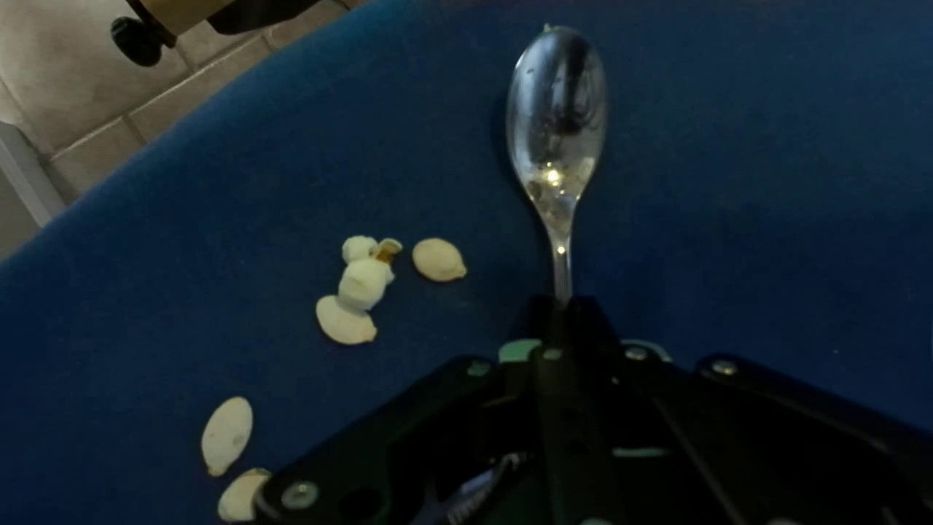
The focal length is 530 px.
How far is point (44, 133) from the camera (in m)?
1.027
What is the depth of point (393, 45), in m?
0.178
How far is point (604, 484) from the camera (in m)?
0.077
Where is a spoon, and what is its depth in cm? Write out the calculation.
Position in the image: (555, 106)
Endpoints: (513, 166), (595, 166)
Apparent size = 595 - 513 = 82 px
Actual size ≈ 2.6 cm
Depth = focal length * actual size / apparent size = 530 * 2.6 / 82 = 16.8 cm
